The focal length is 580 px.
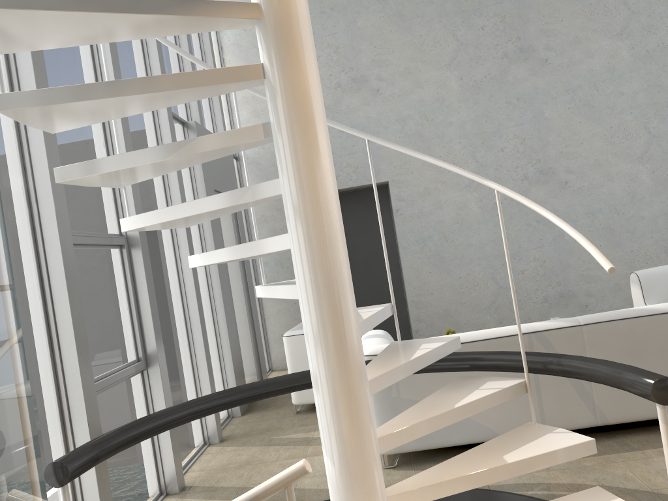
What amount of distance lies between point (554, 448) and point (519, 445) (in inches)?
5.6

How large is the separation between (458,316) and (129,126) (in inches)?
179

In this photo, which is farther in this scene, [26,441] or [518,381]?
[518,381]

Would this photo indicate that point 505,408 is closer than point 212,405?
No

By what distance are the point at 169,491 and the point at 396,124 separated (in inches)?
196

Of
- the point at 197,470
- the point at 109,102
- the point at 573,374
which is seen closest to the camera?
the point at 109,102

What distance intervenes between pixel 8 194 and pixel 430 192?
5256mm

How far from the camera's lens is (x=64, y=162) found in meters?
3.04

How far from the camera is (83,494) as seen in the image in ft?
8.71

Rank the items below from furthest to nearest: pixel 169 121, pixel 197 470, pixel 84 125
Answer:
pixel 169 121
pixel 197 470
pixel 84 125

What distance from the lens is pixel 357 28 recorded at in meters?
7.13

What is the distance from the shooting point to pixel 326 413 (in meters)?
1.98

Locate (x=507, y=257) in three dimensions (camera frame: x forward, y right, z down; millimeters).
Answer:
(2604, 782, 31)

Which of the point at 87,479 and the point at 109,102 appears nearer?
the point at 109,102

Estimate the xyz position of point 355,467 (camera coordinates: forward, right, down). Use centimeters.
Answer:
(197, 7, 74)

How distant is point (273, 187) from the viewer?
6.96ft

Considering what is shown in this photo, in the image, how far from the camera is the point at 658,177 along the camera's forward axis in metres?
6.87

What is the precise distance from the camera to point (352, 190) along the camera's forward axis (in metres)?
7.48

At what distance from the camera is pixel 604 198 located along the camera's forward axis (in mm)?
6920

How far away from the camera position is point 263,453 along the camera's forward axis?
13.4 ft

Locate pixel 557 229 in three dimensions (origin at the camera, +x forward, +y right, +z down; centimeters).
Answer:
(696, 269, -25)

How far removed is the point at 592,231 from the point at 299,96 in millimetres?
5913

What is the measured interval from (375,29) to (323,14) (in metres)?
0.67
